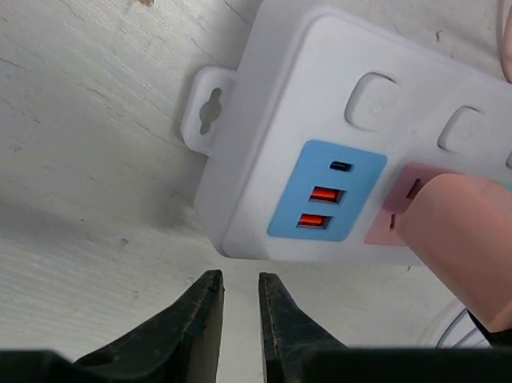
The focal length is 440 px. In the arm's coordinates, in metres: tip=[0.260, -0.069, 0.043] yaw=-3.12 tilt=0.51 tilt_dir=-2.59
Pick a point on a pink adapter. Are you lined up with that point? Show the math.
Pink adapter: pixel (491, 248)
Going straight down, the gripper lands at: (210, 237)
Error right in the picture ≈ 0.057 m
Error up in the picture ≈ 0.028 m (measured in the arm's xy plane; from this camera angle, the point appears below the landing spot)
Picture right, in the arm's axes = (cos(yaw), sin(yaw)) = (cos(-3.12), sin(-3.12)) = (-1.000, -0.022)
Picture up, in the arm's axes = (-sin(yaw), cos(yaw)) = (0.022, -1.000)
Move = error right * picture right + error up * picture up = 0.057 * (-1.000, -0.022) + 0.028 * (0.022, -1.000) = (-0.056, -0.029) m
Target = tip + move = (0.260, -0.069) + (-0.056, -0.029) = (0.204, -0.098) m
Length of the move = sqrt((-0.056)^2 + (-0.029)^2) = 0.063 m
Lined up (within 0.02 m)? 0.063 >= 0.02, so no
